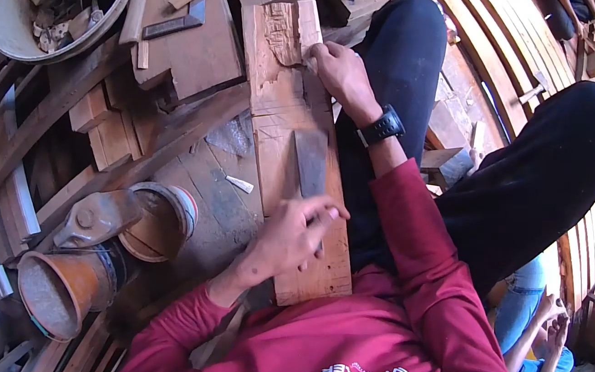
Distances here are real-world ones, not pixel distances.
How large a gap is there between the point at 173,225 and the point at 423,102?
2.595 ft

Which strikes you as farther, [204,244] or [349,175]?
[204,244]

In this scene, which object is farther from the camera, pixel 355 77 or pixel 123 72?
pixel 123 72

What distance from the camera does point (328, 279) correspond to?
0.412 metres

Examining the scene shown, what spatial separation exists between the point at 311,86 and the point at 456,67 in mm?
1053

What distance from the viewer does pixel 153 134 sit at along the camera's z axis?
0.574 meters

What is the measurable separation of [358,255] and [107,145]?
1.969ft

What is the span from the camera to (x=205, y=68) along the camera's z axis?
389 millimetres

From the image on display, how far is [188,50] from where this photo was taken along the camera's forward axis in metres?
0.387

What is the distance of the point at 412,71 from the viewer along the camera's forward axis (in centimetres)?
35.8

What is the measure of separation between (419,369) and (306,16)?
49.1 centimetres

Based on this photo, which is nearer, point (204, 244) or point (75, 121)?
point (75, 121)

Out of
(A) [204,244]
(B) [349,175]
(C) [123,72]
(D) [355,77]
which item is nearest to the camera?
(D) [355,77]

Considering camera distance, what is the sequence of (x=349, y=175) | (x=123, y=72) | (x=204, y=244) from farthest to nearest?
(x=204, y=244)
(x=123, y=72)
(x=349, y=175)

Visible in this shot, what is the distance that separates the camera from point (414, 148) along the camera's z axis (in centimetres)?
39.2

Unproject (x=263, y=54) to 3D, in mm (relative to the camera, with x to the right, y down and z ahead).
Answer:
(-51, -195, 385)

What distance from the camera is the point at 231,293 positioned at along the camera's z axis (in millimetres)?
327

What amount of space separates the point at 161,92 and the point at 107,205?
0.347 meters

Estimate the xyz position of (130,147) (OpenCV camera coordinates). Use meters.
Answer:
(-0.387, -0.084, 0.562)

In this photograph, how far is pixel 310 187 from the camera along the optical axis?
14.47 inches

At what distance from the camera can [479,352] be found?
0.741 feet

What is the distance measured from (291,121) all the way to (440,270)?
290 mm

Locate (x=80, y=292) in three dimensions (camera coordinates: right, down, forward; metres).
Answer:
(-0.640, 0.336, 0.607)
